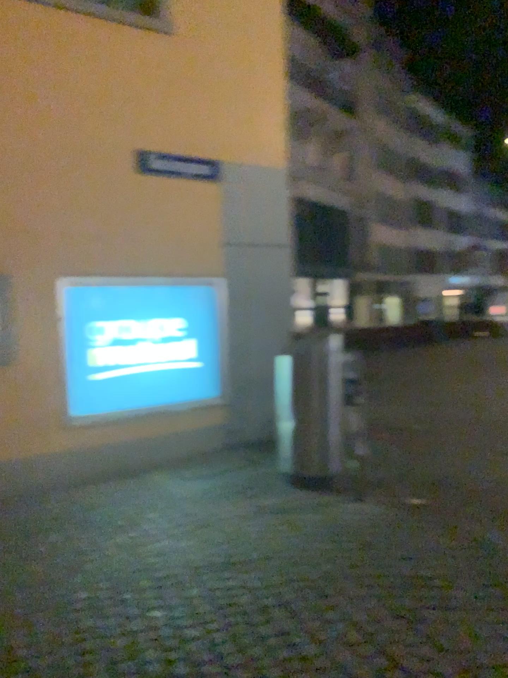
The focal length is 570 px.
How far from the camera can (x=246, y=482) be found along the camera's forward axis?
473cm

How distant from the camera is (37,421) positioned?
4.72 metres

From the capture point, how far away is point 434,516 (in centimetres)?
394

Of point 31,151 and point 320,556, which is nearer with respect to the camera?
point 320,556

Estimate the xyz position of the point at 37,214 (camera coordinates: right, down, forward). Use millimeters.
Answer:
(-1756, -951, 4656)

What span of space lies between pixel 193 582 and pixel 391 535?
132 centimetres

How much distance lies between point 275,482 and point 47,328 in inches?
89.3

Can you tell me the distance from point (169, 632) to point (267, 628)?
1.50ft

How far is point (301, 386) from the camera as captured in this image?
15.0 ft

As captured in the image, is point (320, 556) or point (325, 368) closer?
point (320, 556)

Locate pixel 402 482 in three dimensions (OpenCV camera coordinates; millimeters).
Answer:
(1204, 1213, 4617)

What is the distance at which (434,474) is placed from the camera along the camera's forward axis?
4.76 meters

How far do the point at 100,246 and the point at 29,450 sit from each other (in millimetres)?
1810

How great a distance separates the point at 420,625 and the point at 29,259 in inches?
149

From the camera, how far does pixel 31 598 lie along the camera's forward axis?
303cm

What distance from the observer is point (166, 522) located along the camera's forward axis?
395 centimetres

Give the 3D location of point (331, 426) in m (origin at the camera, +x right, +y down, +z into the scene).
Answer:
(0.63, 0.77, 4.67)

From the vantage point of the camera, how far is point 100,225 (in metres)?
5.00

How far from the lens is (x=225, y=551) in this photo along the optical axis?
3.48 metres

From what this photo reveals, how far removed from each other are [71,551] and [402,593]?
1996 millimetres
